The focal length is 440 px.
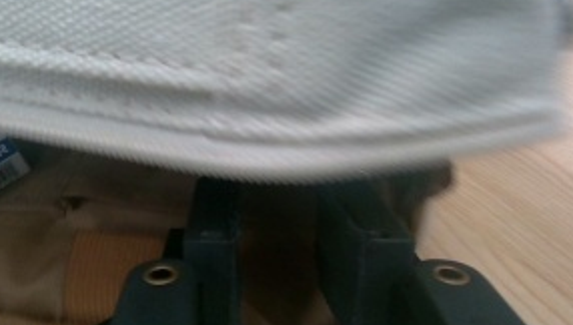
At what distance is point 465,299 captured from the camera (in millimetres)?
65

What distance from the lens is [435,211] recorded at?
0.13 metres

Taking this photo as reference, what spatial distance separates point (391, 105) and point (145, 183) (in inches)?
3.59

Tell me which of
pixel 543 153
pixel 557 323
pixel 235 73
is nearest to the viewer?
pixel 235 73

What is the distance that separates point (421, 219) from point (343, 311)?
60 millimetres

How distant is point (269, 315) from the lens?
11.4cm

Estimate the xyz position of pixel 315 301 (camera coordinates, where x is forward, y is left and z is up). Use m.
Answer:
(0.117, -0.007, -0.037)

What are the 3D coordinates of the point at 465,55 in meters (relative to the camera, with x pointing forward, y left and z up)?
(0.064, -0.025, 0.015)

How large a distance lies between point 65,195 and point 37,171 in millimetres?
14

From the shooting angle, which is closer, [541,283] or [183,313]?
[183,313]

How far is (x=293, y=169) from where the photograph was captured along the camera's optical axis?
60mm

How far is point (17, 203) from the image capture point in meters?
0.12

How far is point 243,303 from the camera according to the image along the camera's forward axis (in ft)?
0.38

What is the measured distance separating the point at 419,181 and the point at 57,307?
0.367ft

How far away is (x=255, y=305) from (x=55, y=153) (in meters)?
0.08

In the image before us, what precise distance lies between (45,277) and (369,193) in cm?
9.2

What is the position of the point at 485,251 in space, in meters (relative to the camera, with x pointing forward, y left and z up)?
(0.128, -0.056, -0.025)

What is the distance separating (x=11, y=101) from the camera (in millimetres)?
60

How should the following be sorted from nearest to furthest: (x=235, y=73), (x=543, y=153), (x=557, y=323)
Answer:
(x=235, y=73) < (x=557, y=323) < (x=543, y=153)

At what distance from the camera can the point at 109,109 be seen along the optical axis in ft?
0.20

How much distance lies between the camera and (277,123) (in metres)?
0.06

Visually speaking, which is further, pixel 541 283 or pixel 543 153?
pixel 543 153

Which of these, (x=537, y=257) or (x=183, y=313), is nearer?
(x=183, y=313)
